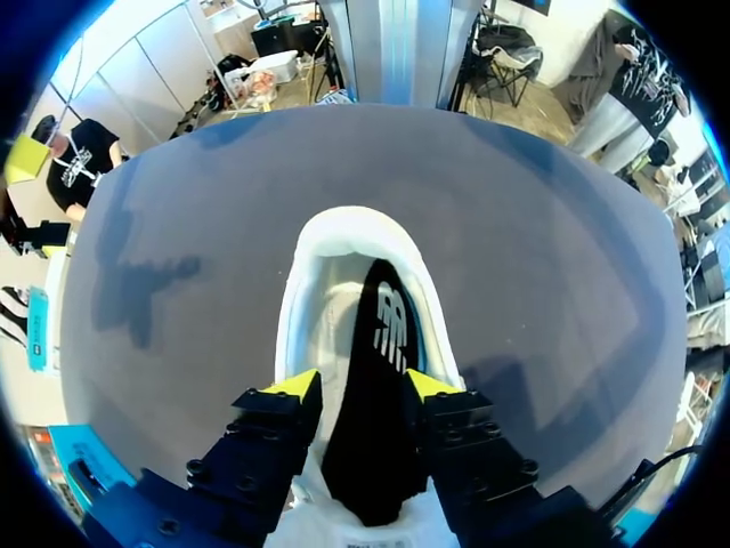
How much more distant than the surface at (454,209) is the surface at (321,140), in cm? 3.5 cm farther.
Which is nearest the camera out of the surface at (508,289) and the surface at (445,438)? I'd say the surface at (445,438).
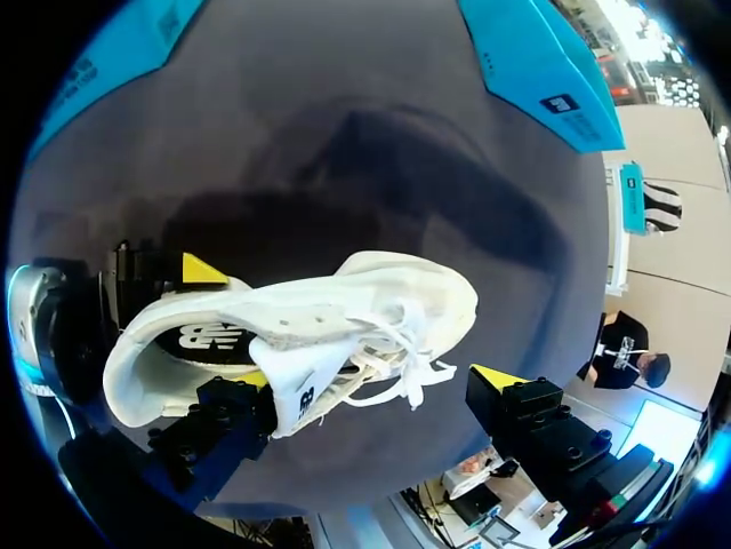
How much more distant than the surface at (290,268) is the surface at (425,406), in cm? 8.9 cm farther.
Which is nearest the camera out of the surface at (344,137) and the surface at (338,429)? I'd say the surface at (344,137).
